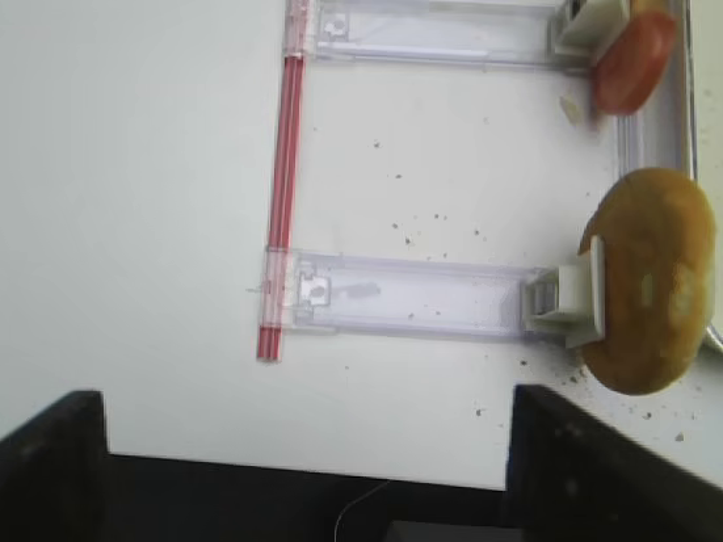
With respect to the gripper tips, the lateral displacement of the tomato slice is 139 millimetres to the right.
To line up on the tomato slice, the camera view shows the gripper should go up.
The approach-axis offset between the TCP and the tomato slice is 187 millimetres.
